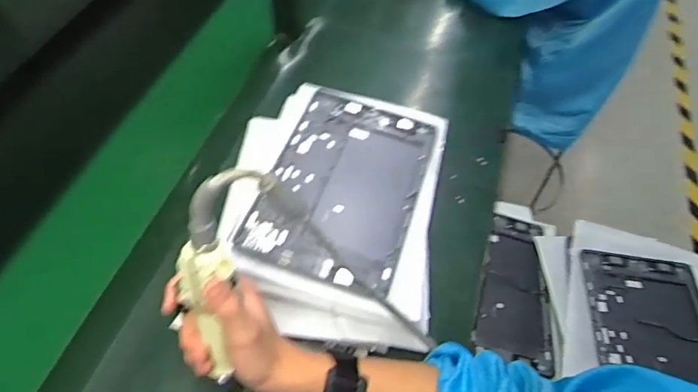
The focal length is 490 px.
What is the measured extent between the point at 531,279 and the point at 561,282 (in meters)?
0.04

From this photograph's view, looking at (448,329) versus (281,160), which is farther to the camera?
(281,160)

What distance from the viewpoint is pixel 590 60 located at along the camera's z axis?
976mm

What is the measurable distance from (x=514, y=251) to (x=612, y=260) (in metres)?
0.14

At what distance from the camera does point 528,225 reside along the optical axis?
808mm

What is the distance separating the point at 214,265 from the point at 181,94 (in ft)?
1.31

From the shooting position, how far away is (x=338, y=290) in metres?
0.50

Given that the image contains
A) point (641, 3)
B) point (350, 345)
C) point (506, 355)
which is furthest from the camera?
point (641, 3)

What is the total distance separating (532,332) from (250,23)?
0.65 metres

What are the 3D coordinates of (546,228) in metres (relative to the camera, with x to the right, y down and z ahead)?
(0.329, 0.055, 0.814)

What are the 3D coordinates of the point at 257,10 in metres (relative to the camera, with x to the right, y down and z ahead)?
(-0.152, -0.309, 0.811)

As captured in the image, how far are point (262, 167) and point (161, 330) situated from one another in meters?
0.21

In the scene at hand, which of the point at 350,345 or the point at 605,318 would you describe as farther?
the point at 605,318

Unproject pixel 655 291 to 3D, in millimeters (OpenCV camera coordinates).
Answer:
(461, 144, 734)

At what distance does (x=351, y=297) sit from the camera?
1.620ft

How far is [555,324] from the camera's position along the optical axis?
71.3 centimetres

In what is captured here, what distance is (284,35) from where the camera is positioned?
76.7 cm

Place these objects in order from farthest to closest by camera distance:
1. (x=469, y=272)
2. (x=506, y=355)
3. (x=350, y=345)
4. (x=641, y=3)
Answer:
(x=641, y=3) → (x=506, y=355) → (x=469, y=272) → (x=350, y=345)

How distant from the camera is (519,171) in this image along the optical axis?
1417 millimetres

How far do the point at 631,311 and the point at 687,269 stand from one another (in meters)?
0.13

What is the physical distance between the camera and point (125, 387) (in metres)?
0.47

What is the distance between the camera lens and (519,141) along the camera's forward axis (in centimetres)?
135.9

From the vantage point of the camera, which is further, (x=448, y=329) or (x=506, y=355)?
(x=506, y=355)
